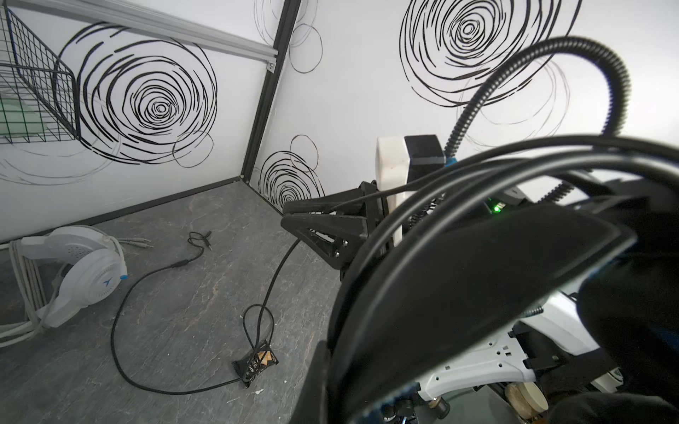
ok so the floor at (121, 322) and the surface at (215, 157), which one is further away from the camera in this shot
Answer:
the surface at (215, 157)
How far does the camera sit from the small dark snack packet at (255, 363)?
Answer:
487 millimetres
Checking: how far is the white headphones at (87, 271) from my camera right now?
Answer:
396 millimetres
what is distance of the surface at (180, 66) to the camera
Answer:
543 millimetres
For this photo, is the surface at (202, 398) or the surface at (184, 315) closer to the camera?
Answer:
the surface at (202, 398)
